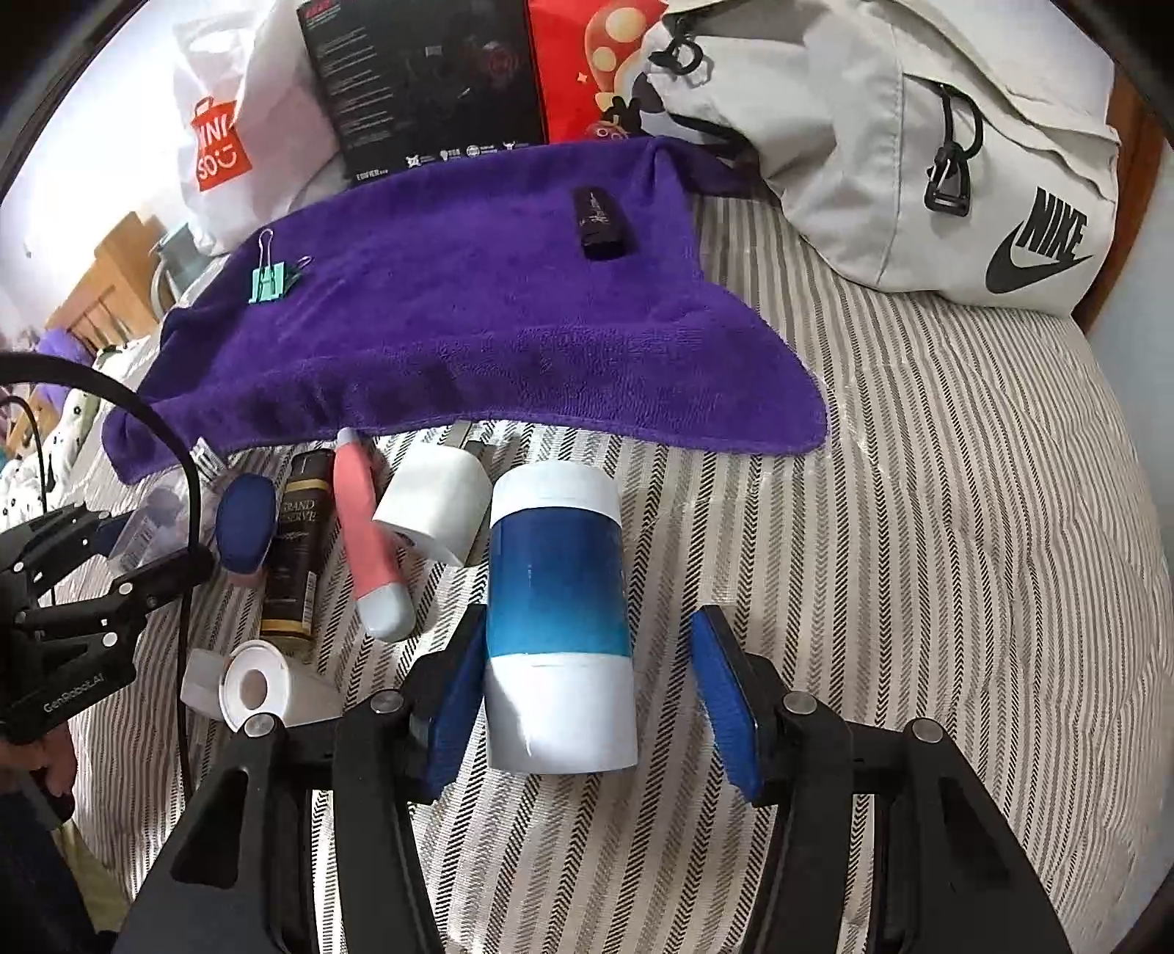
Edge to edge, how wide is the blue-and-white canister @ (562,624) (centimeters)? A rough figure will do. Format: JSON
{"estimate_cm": 3}
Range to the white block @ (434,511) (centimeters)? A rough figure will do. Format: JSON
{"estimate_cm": 12}
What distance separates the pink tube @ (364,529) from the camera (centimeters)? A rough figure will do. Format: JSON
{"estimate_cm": 13}
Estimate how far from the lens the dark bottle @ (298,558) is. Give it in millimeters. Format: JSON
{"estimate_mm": 134}
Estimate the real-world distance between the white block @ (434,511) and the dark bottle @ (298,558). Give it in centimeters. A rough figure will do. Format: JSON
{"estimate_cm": 6}
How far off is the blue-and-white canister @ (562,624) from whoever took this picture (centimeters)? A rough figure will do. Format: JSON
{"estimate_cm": 9}
